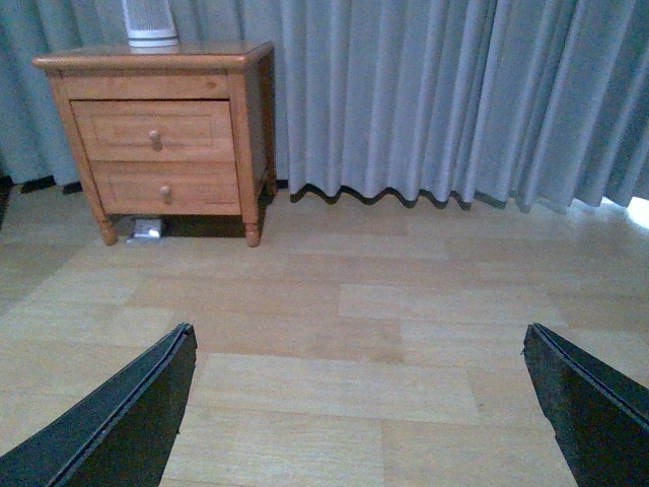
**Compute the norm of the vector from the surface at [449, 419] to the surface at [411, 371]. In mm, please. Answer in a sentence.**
The segment joining the surface at [449, 419] and the surface at [411, 371] has a length of 117 mm.

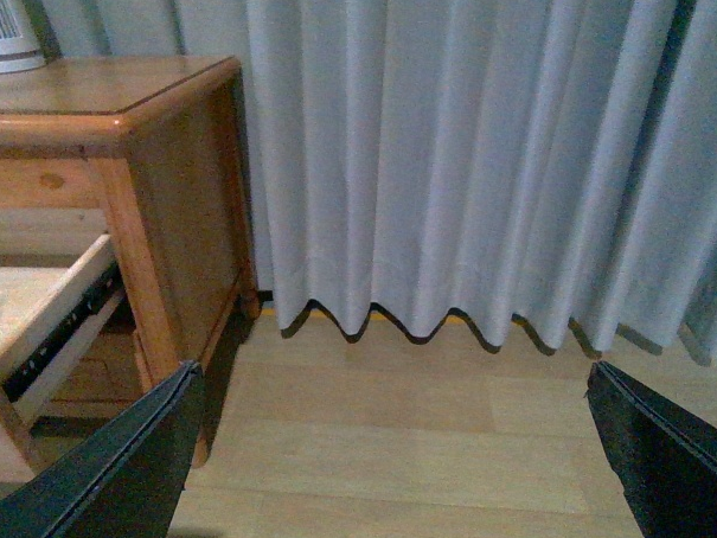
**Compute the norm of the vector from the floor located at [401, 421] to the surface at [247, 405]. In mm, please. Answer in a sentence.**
The segment joining the floor located at [401, 421] and the surface at [247, 405] has a length of 260 mm.

